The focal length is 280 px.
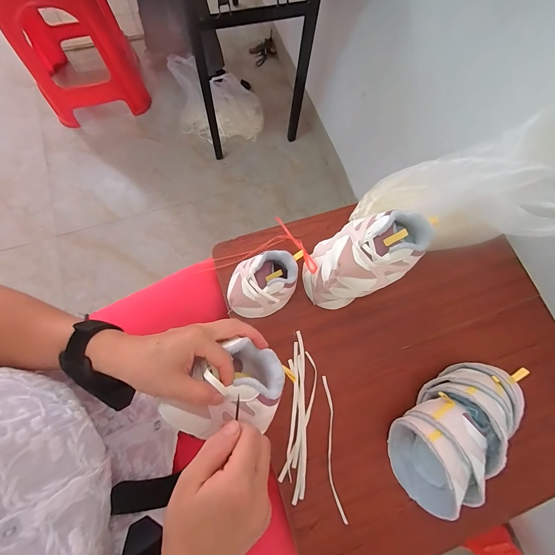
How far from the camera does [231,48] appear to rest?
1.43 meters

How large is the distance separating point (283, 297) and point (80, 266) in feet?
3.18

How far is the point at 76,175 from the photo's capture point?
1114 millimetres

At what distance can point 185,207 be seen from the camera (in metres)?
1.12

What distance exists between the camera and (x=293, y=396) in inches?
18.05

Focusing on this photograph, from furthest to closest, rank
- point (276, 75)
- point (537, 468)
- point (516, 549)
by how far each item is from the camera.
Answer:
point (276, 75), point (516, 549), point (537, 468)

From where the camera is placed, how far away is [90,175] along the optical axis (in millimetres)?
1127

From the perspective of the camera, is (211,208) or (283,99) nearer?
(211,208)

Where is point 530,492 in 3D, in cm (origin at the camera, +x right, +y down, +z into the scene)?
(41.2, 35.0, 45.9)

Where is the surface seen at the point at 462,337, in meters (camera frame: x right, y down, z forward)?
(0.343, 0.111, 0.514)

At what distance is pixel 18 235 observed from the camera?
105.8 centimetres

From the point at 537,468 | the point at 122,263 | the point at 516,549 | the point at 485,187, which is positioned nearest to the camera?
the point at 485,187

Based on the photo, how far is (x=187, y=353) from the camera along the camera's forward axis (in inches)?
10.52

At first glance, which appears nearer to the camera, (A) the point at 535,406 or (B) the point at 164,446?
(B) the point at 164,446

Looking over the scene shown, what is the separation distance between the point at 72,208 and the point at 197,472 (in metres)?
1.22

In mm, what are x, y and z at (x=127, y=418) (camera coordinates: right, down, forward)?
(-190, 179, 348)

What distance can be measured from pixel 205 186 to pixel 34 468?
1109 millimetres

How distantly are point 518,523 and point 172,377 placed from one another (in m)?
1.45

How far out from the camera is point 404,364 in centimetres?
48.9

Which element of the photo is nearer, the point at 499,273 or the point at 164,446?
the point at 164,446

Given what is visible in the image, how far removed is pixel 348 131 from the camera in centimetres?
132.1

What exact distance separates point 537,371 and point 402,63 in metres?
1.22

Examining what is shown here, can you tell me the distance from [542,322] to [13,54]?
233.3 cm
